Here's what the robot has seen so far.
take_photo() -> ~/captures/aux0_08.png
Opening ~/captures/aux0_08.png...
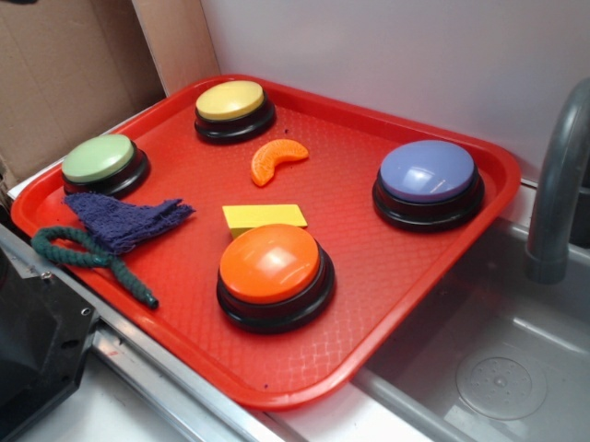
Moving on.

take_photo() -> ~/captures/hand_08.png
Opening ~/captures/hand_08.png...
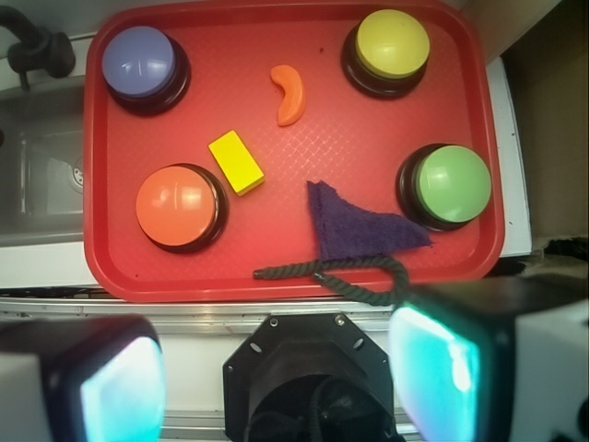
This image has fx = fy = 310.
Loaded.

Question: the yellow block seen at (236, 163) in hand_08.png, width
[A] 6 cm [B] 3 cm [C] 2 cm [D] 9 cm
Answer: B

